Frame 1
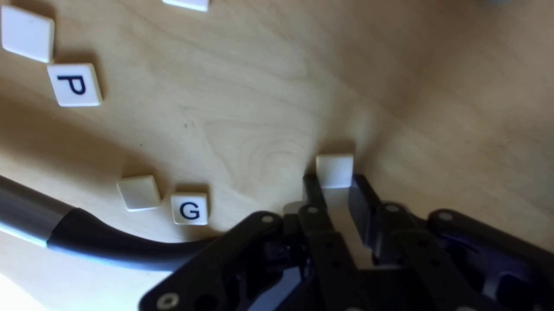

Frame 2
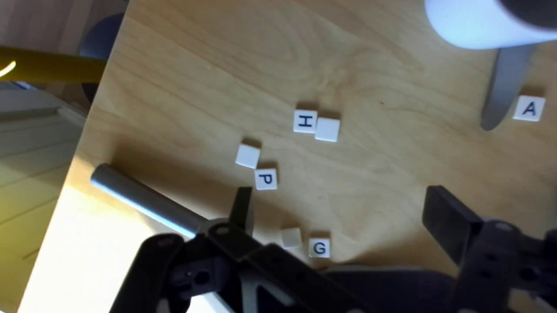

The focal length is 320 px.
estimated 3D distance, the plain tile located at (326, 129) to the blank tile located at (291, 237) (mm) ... 105
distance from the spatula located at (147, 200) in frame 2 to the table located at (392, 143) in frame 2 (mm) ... 212
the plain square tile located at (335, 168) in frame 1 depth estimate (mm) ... 164
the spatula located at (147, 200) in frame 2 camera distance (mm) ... 273
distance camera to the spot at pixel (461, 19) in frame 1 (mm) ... 136
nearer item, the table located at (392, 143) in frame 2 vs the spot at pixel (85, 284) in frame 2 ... table located at (392, 143) in frame 2
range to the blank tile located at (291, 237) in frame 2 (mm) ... 293
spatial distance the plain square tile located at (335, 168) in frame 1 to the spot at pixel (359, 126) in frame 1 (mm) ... 25
